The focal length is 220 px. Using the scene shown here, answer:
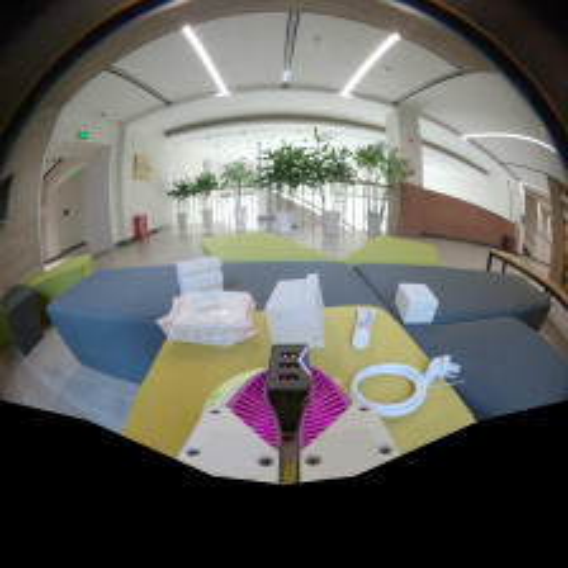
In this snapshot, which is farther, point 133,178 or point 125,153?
point 133,178

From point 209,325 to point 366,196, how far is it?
4.821 m

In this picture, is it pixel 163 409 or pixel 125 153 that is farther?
pixel 125 153

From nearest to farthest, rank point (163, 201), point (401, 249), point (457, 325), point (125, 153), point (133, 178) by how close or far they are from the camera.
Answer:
point (457, 325) → point (401, 249) → point (125, 153) → point (133, 178) → point (163, 201)

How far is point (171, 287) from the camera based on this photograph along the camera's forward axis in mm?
639

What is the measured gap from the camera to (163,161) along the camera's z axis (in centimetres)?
476.7

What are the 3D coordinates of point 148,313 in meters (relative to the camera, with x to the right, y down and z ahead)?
(-0.352, 0.077, 0.492)

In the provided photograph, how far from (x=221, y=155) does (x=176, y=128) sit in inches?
90.25

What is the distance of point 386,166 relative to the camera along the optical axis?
352.5cm

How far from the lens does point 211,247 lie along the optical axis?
1.192 meters

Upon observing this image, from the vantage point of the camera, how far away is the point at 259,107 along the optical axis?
4097 millimetres

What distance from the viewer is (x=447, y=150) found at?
426.5 cm

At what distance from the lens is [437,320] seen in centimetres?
44.9

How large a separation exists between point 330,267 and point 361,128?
19.685 ft

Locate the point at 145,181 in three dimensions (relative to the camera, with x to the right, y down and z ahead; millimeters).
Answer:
(-3413, -2515, 4222)

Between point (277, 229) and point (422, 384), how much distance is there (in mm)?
3911

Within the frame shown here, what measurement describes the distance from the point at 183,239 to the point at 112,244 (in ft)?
5.429

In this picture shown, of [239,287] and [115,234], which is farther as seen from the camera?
[115,234]

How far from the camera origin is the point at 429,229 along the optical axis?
4250 mm

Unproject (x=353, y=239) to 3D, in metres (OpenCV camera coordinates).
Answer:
(1.180, -0.747, 3.608)

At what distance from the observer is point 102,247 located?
3483 millimetres

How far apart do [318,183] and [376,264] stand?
131.16 inches

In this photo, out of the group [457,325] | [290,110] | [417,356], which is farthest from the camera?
[290,110]
